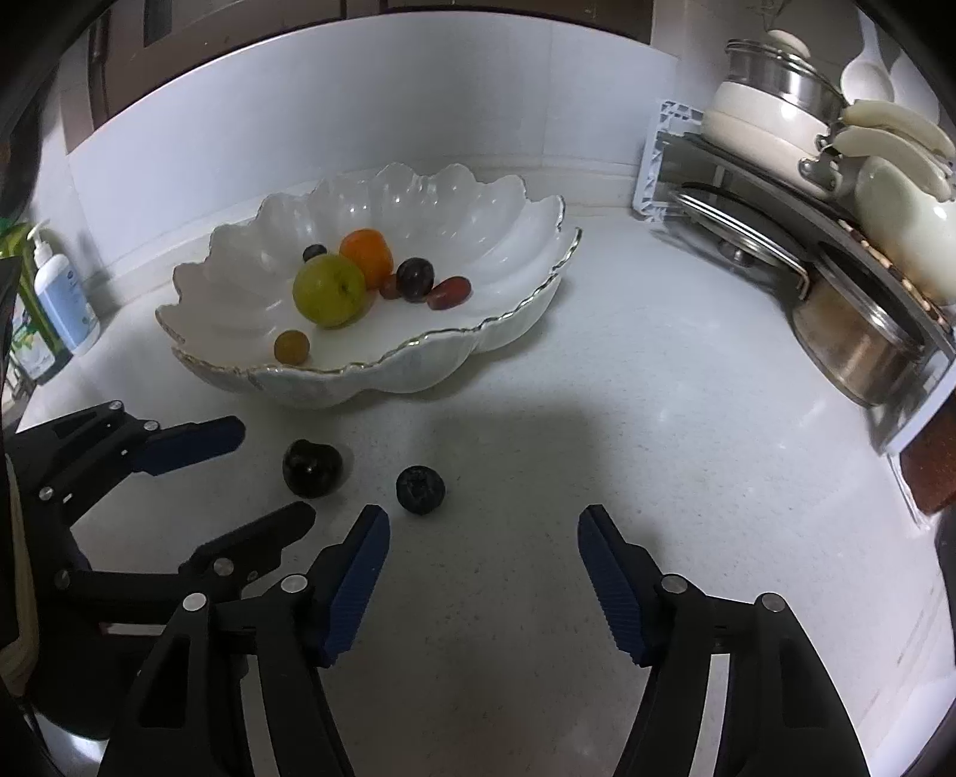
width (the dark blueberry near (419, 486))	0.8 in.
more distant: the dark purple round fruit near (416, 274) or the white shell-shaped bowl	The white shell-shaped bowl.
straight-line distance the green apple near (330, 281) to the small yellow-brown round fruit near (290, 349)	1.9 in.
farther object (the small yellow-brown round fruit near (290, 349) | the dark blueberry near (419, 486))	The small yellow-brown round fruit.
